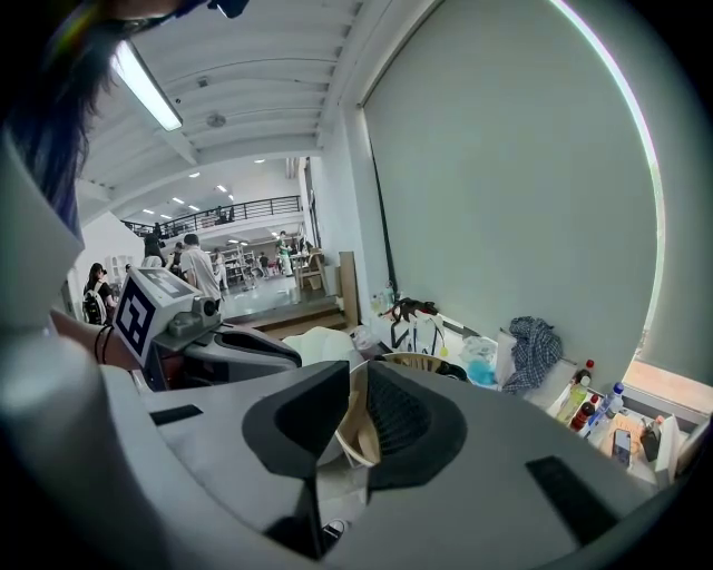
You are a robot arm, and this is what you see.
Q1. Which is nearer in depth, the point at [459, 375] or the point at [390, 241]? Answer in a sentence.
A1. Between the point at [459, 375] and the point at [390, 241], the one closer to the camera is the point at [459, 375].

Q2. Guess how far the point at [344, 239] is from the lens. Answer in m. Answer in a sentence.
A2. From the viewpoint of this photo, the point at [344, 239] is 2.04 meters away.

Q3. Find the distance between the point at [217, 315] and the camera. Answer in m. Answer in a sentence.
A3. Measured from the camera, the point at [217, 315] is 0.16 meters away.

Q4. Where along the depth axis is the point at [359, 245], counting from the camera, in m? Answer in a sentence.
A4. The range from the camera to the point at [359, 245] is 1.65 meters.

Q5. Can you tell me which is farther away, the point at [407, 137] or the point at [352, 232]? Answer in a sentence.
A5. Between the point at [407, 137] and the point at [352, 232], the object deeper in the scene is the point at [352, 232].

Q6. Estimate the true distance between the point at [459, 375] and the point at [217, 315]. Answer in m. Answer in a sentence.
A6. The Euclidean distance from the point at [459, 375] to the point at [217, 315] measures 0.61 meters.

